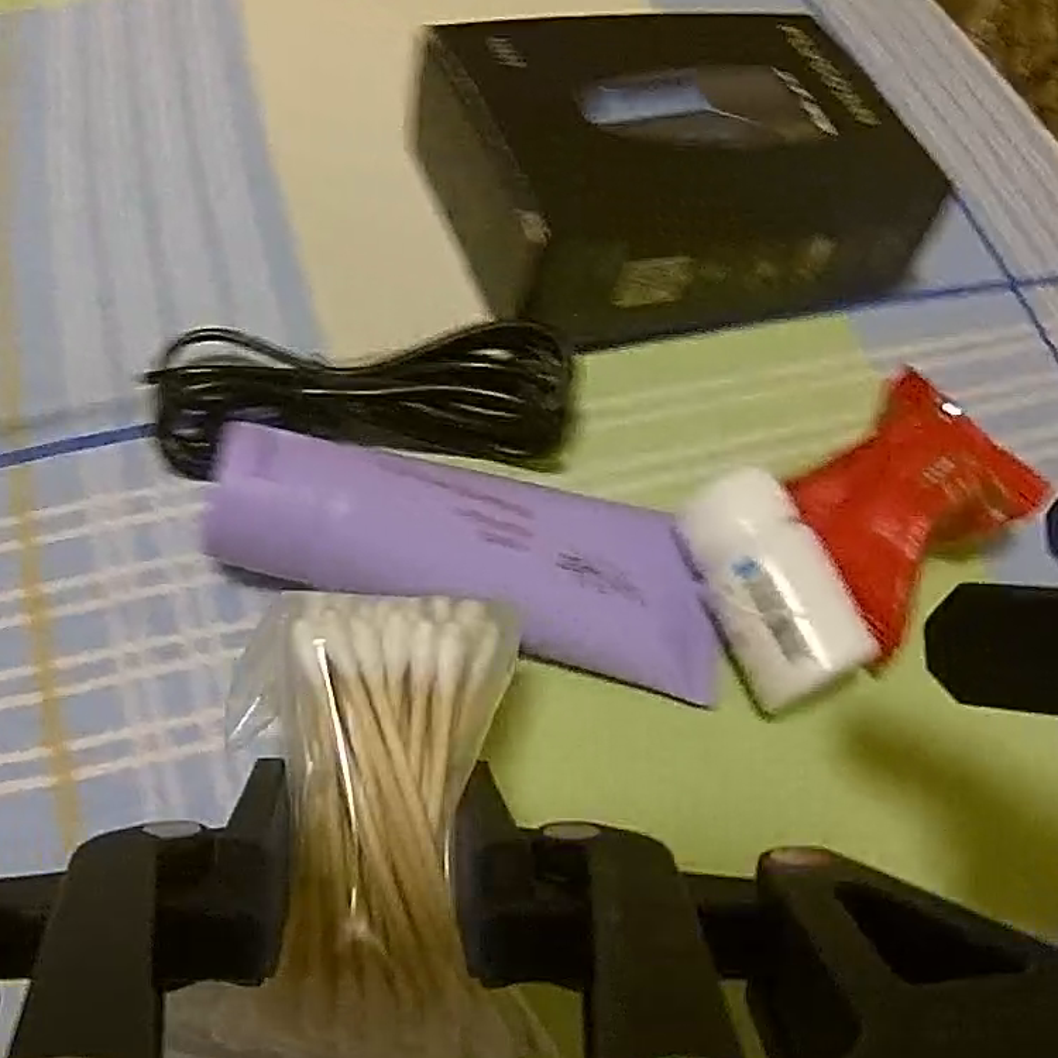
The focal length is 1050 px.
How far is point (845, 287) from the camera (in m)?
0.26
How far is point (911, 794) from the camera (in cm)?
20.6
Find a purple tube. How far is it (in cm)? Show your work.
Location: (596, 579)
Endpoints: (214, 470), (707, 617)
Size in the image = sqrt((707 - 214)^2 + (617 - 470)^2) = 514 px
True size ≈ 10.5 cm
Distance from the camera = focal length * true size / size in the image = 1050 * 10.5 / 514 = 21.4 cm
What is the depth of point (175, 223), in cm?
26.3
